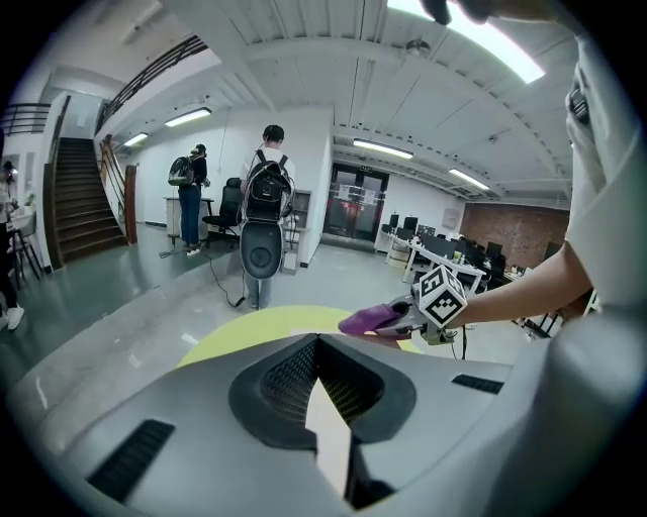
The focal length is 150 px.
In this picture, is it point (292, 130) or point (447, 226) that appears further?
point (447, 226)

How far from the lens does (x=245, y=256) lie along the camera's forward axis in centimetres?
112.7

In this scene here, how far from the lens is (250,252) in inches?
44.78

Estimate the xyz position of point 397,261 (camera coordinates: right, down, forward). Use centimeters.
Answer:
(203.0, 7.1, 370.6)

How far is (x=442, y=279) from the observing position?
0.728 ft

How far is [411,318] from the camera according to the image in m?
0.262

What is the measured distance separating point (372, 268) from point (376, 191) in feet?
8.410

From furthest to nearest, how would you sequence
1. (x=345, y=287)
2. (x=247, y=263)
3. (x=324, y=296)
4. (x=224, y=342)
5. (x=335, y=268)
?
1. (x=335, y=268)
2. (x=345, y=287)
3. (x=324, y=296)
4. (x=247, y=263)
5. (x=224, y=342)

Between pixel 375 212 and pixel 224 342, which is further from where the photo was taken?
pixel 375 212

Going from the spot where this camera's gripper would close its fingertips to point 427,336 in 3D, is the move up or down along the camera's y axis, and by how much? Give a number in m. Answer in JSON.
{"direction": "down", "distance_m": 0.100}

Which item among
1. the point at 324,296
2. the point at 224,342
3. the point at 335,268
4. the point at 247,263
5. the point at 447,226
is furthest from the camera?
the point at 447,226

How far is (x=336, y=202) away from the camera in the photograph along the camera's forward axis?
4561 mm

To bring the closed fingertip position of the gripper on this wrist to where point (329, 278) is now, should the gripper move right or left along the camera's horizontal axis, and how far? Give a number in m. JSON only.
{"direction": "right", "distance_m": 0.146}

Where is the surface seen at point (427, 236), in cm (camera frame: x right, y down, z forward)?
(180.3, -36.2, 223.9)

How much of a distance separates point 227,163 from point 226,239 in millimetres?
1416

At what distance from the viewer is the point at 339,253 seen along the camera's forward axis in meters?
3.943

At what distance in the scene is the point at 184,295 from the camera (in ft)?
4.172

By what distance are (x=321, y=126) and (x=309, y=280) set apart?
8.118 ft

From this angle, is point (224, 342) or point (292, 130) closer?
point (224, 342)

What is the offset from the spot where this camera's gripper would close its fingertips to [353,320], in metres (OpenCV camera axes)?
(0.066, 0.085, 0.209)

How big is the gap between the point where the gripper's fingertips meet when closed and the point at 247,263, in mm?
1177

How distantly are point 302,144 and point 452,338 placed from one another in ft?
9.124

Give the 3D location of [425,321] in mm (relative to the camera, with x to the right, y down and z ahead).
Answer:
(196, 118, 238)

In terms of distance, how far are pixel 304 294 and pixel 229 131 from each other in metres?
3.141

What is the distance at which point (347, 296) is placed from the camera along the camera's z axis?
2038mm

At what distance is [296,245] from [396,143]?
9.773ft

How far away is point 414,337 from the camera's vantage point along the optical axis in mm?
1378
